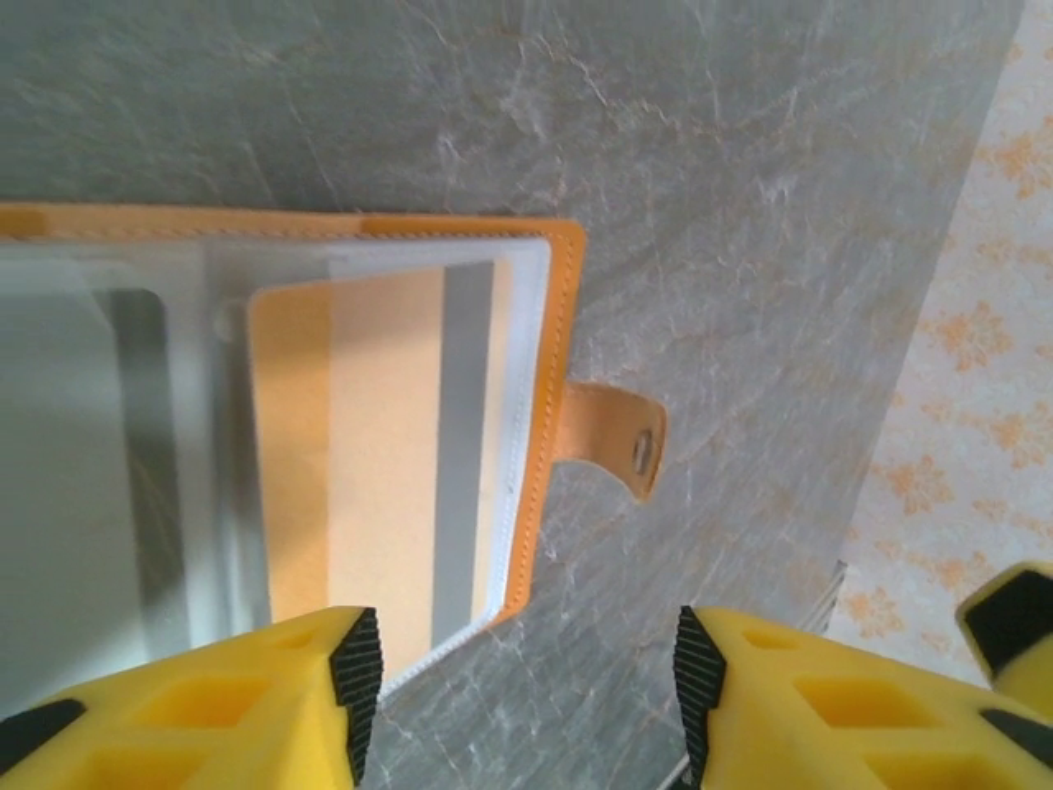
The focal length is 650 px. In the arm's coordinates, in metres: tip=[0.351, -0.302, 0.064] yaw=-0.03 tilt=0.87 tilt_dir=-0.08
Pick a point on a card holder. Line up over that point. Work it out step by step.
Card holder: pixel (565, 328)
Going straight down, the gripper lands at: (357, 522)
Offset right in the image ≈ 0.065 m
Offset up in the image ≈ 0.017 m
Image right, in the arm's axes = (cos(yaw), sin(yaw)) = (cos(-0.03), sin(-0.03)) = (1.000, -0.030)
Image up, in the arm's axes = (-sin(yaw), cos(yaw)) = (0.030, 1.000)
Move = offset right × image right + offset up × image up = 0.065 × (1.000, -0.030) + 0.017 × (0.030, 1.000) = (0.066, 0.015) m
New position = tip + move = (0.351, -0.302) + (0.066, 0.015) = (0.417, -0.287) m
Distance to move = √(0.066² + 0.015²) = 0.068 m
Already lined up (within 0.02 m)? 0.068 ≥ 0.02, so no
